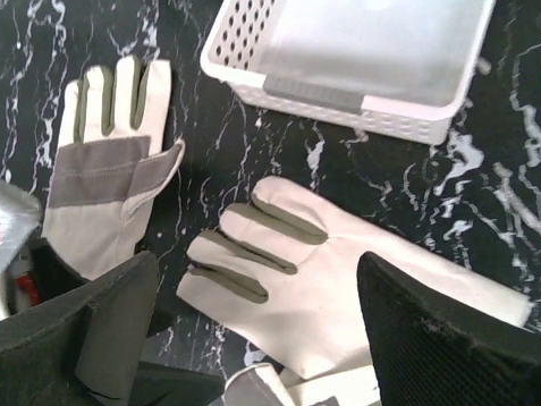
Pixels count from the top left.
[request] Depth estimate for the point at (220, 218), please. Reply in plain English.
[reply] 40.7 cm from the camera.
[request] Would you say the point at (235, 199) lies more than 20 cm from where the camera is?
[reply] Yes.
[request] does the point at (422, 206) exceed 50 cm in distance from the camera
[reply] No.
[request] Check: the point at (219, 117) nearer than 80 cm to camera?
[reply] Yes.
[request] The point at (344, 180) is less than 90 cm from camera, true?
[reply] Yes.
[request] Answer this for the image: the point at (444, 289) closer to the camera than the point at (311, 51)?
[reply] Yes.
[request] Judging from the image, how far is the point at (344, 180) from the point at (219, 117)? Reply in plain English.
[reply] I get 14.6 cm.
